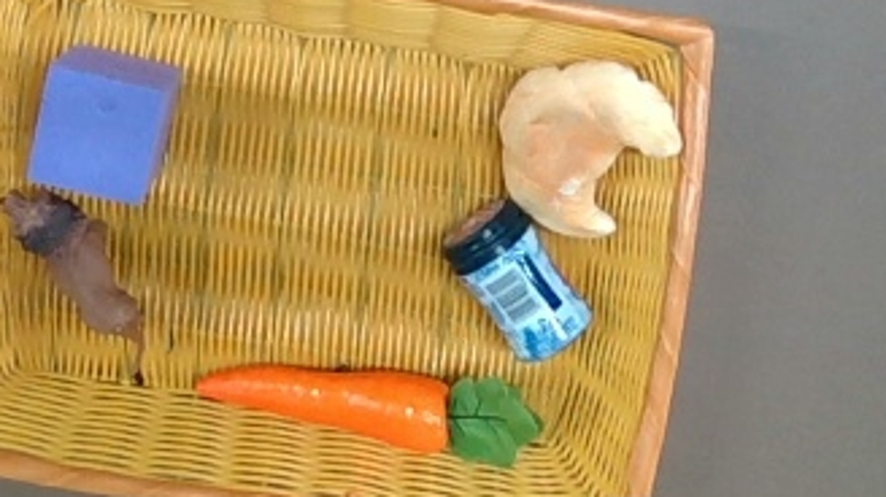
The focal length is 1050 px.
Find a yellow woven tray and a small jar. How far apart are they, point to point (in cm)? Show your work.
Yellow woven tray: at (330, 147), depth ≈ 58.1 cm
Small jar: at (492, 249), depth ≈ 55.0 cm
Gap in the image plane ≈ 10.2 cm
Depth gap = 58.1 - 55.0 = 3.1 cm
Total distance = sqrt(gap in the image plane^2 + depth gap^2) = sqrt(10.2^2 + 3.1^2) = 10.7 cm
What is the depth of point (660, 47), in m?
0.52
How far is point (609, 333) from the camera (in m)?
0.57
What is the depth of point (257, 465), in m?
0.56
